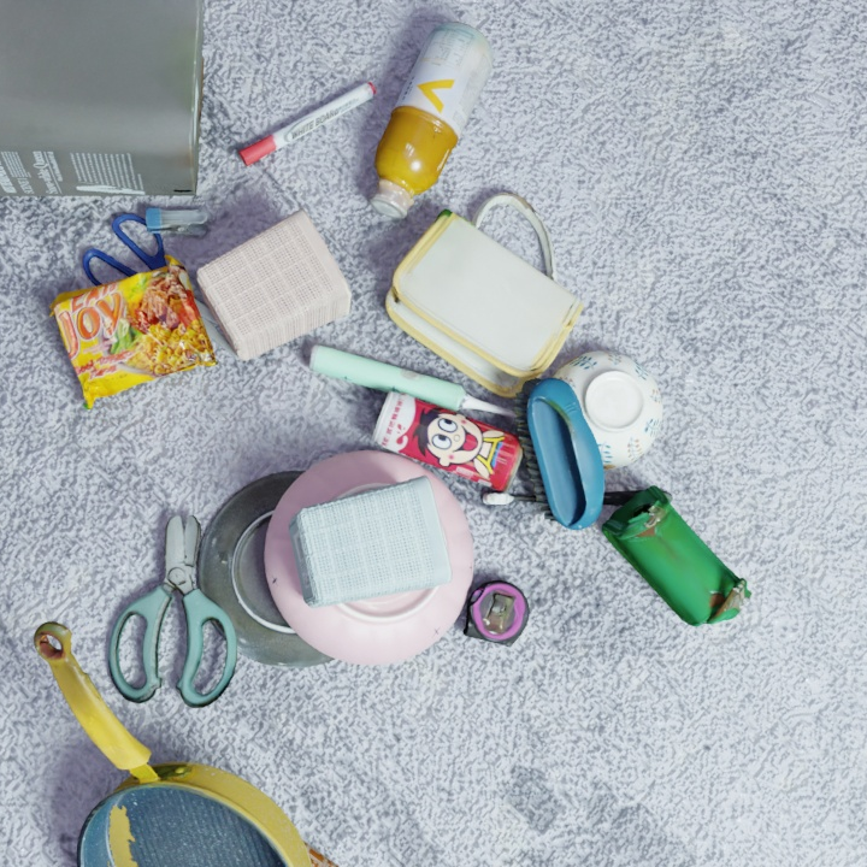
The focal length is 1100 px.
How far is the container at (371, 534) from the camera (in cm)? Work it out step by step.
Opposite edges: (295, 560), (443, 530)
True span across the view: about 12.4 cm
Span in pixels = sqrt((443 - 295)^2 + (560 - 530)^2) = 151 px
Depth = focal length * true span / span in pixels = 1100 * 12.4 / 151 = 90.3 cm
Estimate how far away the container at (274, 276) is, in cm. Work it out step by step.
Opposite edges: (220, 325), (335, 260)
True span across the view: about 11.9 cm
Span in pixels = sqrt((335 - 220)^2 + (325 - 260)^2) = 132 px
Depth = focal length * true span / span in pixels = 1100 * 11.9 / 132 = 99.2 cm
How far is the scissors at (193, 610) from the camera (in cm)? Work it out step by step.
Opposite edges: (188, 516), (189, 706)
True span across the view: about 16.8 cm
Span in pixels = sqrt((189 - 188)^2 + (706 - 516)^2) = 190 px
Depth = focal length * true span / span in pixels = 1100 * 16.8 / 190 = 97.3 cm
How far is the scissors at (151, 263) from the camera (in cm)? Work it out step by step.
Opposite edges: (82, 271), (229, 343)
True span across the view: about 15.2 cm
Span in pixels = sqrt((229 - 82)^2 + (343 - 271)^2) = 164 px
Depth = focal length * true span / span in pixels = 1100 * 15.2 / 164 = 102.0 cm
